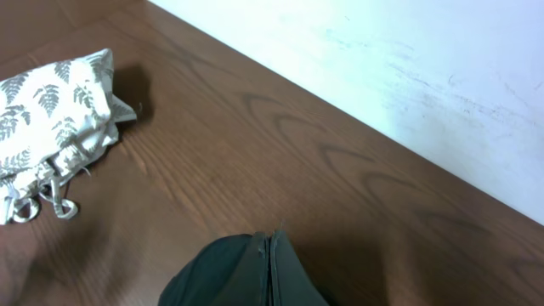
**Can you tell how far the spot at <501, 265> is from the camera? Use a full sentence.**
The spot at <501, 265> is at a depth of 40.2cm.

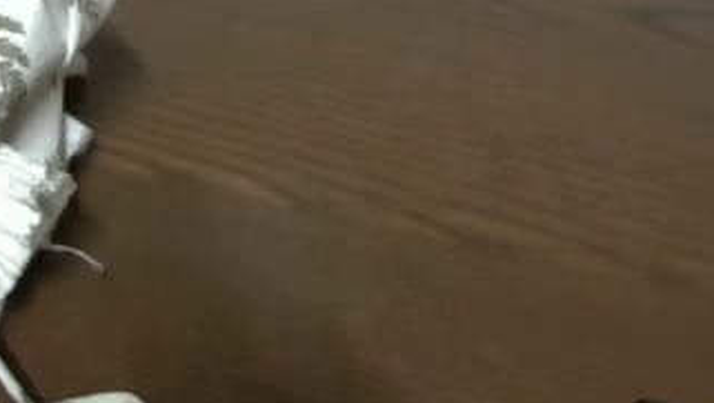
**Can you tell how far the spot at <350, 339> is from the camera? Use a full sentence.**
The spot at <350, 339> is at a depth of 28.0cm.

